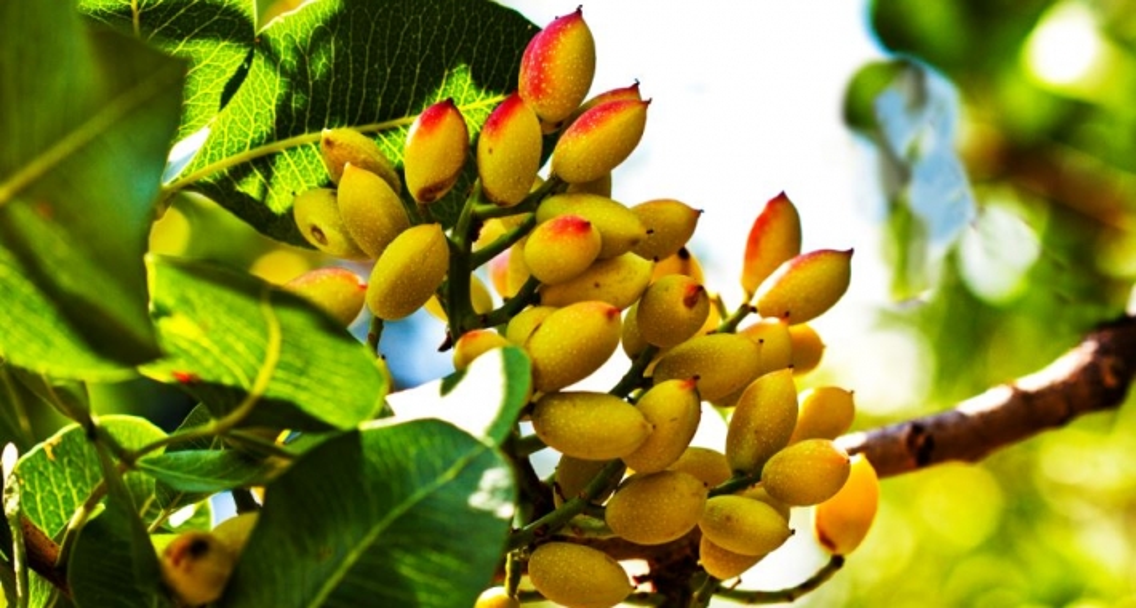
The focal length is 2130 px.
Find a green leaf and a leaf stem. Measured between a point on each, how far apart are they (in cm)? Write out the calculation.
Green leaf: pixel (260, 351), depth ~ 31.5 cm
Leaf stem: pixel (242, 405), depth ~ 32.5 cm
Offset across the image ~ 0.9 cm
Depth offset = 32.5 - 31.5 = 1.0 cm
Distance = sqrt(offset across the image**2 + depth offset**2) = sqrt(0.9**2 + 1.0**2) = 1.3 cm
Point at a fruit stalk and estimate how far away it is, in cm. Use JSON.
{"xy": [567, 508], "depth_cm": 36.7}
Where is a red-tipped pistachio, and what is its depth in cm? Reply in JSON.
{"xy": [559, 68], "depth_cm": 38.5}
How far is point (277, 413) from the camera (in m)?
0.323
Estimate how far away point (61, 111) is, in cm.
29.9
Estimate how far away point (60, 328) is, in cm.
30.9
